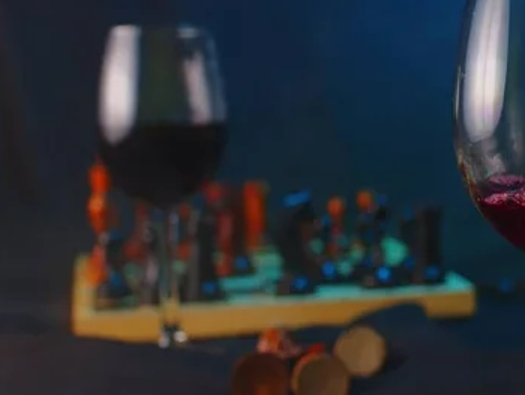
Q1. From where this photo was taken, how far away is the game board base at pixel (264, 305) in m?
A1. 1.44

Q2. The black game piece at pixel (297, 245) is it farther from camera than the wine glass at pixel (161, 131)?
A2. Yes

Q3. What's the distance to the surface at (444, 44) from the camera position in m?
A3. 1.76

